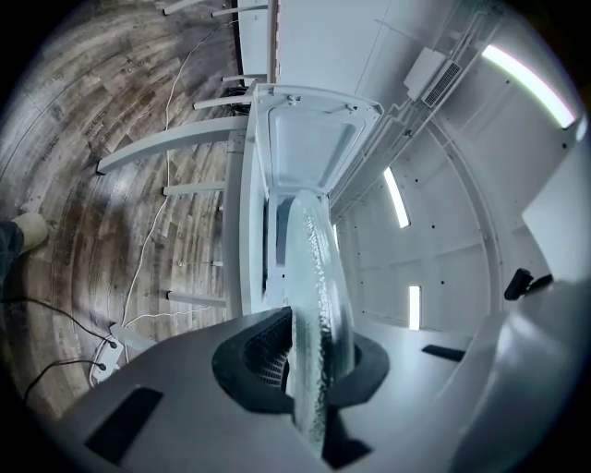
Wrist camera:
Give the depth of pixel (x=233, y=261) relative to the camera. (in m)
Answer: 0.288 metres
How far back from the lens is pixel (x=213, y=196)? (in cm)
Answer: 141.4 centimetres
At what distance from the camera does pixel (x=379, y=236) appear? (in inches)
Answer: 148.7 inches
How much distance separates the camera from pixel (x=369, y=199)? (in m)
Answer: 4.188 metres
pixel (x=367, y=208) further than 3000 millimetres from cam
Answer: yes
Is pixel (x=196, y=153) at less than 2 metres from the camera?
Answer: yes
